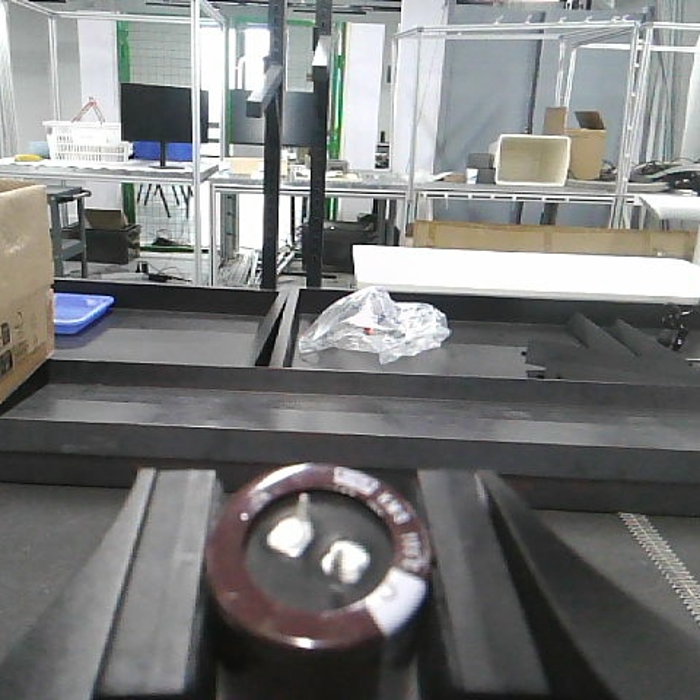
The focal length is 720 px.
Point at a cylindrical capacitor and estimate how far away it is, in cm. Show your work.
Pixel: (320, 553)
Edges: (209, 581), (426, 581)
Apparent size = 426 − 209 = 217 px
True size ≈ 2.5 cm
Distance from the camera = focal length × true size ÷ apparent size = 720 × 2.5 ÷ 217 = 8.3 cm
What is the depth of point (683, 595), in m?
0.641
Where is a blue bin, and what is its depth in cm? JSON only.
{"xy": [76, 309], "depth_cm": 167.3}
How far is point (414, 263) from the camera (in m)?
2.220
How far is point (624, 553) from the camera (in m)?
0.698
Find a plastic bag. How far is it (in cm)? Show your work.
Pixel: (365, 321)
Edges: (319, 317), (450, 334)
Apparent size = √((450 − 319)² + (334 − 317)²) = 132 px
True size ≈ 29.6 cm
Distance from the camera = focal length × true size ÷ apparent size = 720 × 29.6 ÷ 132 = 161.5 cm
